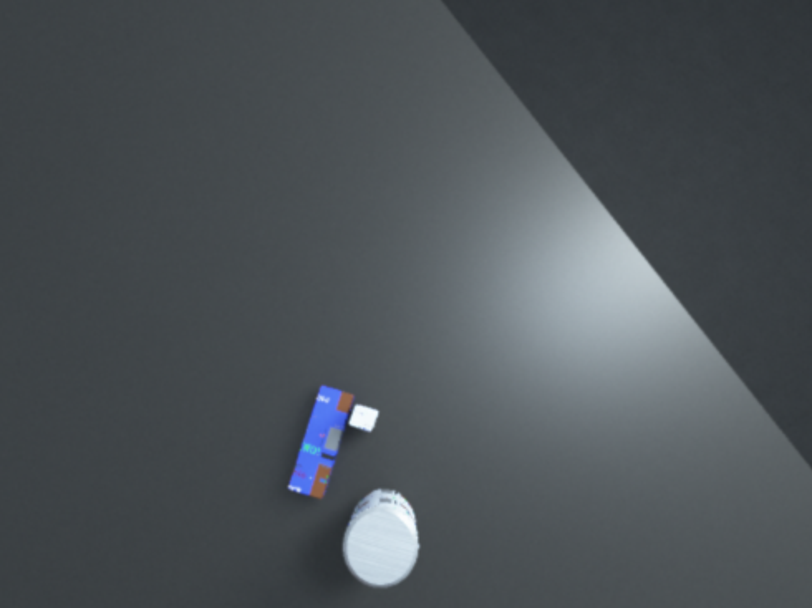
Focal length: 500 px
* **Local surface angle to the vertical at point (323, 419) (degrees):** 90 degrees
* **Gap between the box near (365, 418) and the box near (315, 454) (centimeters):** 0.9 centimeters
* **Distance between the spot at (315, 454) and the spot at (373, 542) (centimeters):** 13.6 centimeters
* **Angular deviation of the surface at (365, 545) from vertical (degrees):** 90 degrees
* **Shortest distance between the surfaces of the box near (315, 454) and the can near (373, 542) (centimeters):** 4.1 centimeters
